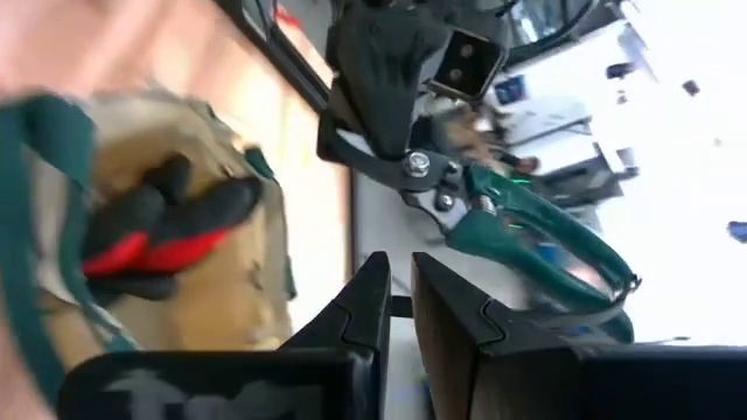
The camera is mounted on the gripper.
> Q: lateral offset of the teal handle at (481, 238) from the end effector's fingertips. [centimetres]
3.9 cm to the right.
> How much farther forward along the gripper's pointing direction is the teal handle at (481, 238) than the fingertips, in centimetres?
Looks like 6.1 cm.
